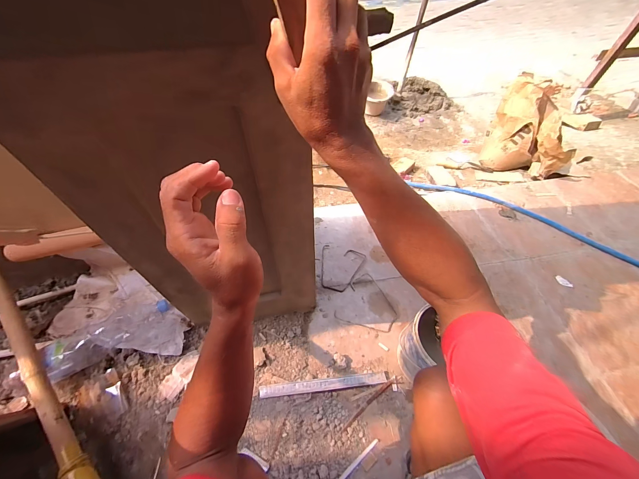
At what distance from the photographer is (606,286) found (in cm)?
89.8

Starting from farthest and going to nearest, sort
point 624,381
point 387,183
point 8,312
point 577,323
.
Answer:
1. point 577,323
2. point 624,381
3. point 8,312
4. point 387,183

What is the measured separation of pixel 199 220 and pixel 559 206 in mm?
1397

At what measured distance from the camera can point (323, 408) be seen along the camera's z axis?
0.682 m

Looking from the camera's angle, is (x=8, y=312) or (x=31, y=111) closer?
(x=31, y=111)

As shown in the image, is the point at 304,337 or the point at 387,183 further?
the point at 304,337

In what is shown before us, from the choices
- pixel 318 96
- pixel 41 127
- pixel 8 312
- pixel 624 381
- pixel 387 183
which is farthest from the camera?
pixel 624 381

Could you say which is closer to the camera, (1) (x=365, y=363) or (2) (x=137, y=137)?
(2) (x=137, y=137)

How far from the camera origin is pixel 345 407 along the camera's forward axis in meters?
0.690

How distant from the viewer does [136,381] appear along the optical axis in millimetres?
649

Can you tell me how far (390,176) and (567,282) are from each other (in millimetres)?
1005

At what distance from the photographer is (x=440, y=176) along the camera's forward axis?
1303 millimetres

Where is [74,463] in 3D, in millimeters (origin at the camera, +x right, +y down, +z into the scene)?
(-442, 404, 490)

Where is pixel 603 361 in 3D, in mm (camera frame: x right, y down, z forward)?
(781, 335, 748)

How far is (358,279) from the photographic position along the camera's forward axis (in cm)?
92.8

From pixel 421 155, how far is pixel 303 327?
4.102 feet

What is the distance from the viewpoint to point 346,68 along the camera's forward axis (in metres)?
0.216

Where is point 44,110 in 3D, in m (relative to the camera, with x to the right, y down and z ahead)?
(-0.296, -0.139, 0.291)

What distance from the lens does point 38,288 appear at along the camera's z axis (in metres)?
0.812

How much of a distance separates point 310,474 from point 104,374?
0.524 meters

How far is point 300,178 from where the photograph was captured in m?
0.445

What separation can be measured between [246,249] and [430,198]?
113.1 cm

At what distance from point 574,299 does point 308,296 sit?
86.1cm
